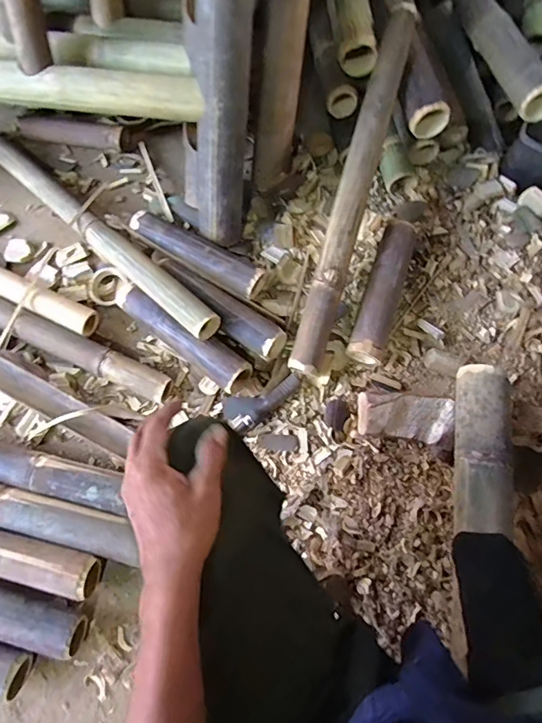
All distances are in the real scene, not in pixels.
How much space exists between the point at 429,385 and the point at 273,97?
562mm

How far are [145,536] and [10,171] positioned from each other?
801 mm

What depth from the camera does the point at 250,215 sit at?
83.2 cm

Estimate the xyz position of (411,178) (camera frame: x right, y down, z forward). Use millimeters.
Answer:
(264, -347, 809)

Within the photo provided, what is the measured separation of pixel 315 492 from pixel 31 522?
408mm

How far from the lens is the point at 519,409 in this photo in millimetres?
699

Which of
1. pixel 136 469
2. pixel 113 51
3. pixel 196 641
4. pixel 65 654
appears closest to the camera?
pixel 196 641

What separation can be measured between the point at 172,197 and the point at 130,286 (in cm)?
21.5

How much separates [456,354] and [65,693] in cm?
74.8

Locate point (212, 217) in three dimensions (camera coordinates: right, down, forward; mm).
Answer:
(-103, -253, 751)

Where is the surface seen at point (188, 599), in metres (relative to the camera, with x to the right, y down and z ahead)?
(-0.064, 0.182, 0.355)

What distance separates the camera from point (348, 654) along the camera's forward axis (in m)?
0.424

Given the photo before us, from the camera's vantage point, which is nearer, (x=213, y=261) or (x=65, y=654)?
(x=65, y=654)

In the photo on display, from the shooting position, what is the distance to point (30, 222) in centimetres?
84.5

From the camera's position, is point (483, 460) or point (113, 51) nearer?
point (483, 460)

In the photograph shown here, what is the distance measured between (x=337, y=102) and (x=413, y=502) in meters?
0.704

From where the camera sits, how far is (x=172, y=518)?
0.369 meters

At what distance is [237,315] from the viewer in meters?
0.709

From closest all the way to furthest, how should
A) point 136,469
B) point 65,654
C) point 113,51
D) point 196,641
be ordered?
1. point 196,641
2. point 136,469
3. point 65,654
4. point 113,51

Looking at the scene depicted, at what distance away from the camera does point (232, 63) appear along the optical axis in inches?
23.47

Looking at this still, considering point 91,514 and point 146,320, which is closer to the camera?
point 91,514

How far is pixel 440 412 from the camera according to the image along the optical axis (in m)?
0.677

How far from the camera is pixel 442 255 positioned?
0.805 metres
